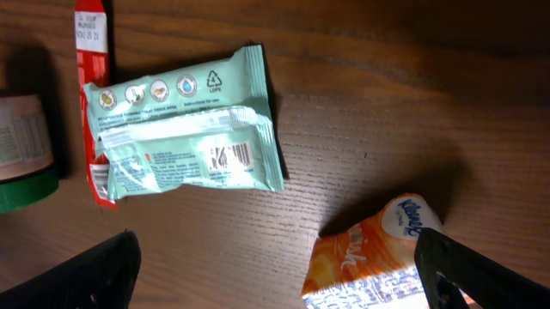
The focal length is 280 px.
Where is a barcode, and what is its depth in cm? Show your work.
Pixel: (232, 155)
Edge pixels: (211, 160), (251, 154)
Size in pixels = √((251 − 211)² + (160 − 154)²) = 40 px
Real size ≈ 2.5 cm
Distance = focal length × real size / size in pixels = 280 × 2.5 / 40 = 17.5 cm
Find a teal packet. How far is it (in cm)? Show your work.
Pixel: (209, 148)
Edge pixels: (189, 114), (192, 183)
Size in pixels = √((192 − 189)² + (183 − 114)²) = 69 px
Real size ≈ 4.4 cm
Distance = focal length × real size / size in pixels = 280 × 4.4 / 69 = 17.9 cm
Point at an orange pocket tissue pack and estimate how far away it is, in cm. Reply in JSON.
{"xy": [362, 275], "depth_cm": 12.4}
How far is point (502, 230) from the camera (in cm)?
14.7
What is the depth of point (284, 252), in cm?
19.5
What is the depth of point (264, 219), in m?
0.19
